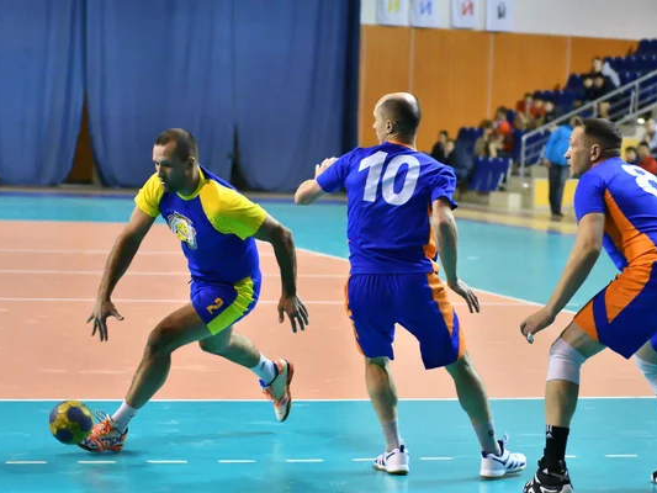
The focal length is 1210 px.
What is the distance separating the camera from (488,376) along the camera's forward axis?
7878mm

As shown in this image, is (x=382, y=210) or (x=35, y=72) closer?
(x=382, y=210)

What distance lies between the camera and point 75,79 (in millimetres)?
28516

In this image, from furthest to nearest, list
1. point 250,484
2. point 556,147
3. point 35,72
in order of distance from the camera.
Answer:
point 35,72 > point 556,147 > point 250,484

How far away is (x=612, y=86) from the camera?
2575cm

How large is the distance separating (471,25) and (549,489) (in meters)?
26.2

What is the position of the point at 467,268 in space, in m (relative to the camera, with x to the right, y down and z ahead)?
(1.64, 0.25, 14.24)

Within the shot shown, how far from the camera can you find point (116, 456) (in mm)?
5665

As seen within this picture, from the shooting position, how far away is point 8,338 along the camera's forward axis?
8788 millimetres

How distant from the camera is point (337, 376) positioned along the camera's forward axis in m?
7.79

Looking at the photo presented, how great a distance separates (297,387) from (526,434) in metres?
1.66

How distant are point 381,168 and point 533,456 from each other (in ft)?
5.37

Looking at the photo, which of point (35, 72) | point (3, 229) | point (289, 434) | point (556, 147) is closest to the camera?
point (289, 434)

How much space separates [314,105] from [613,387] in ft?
75.0

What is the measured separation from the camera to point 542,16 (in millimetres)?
30979

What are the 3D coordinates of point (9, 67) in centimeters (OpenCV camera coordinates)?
(-740, -416, 2811)

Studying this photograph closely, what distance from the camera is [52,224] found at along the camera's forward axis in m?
18.4

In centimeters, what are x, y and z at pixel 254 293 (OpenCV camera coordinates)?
(-37, 24, 612)

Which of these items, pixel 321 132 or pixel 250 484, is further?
pixel 321 132

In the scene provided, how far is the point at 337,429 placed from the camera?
633 centimetres

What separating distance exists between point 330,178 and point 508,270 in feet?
29.0

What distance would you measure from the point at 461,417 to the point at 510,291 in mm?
5579

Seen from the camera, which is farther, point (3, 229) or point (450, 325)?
point (3, 229)
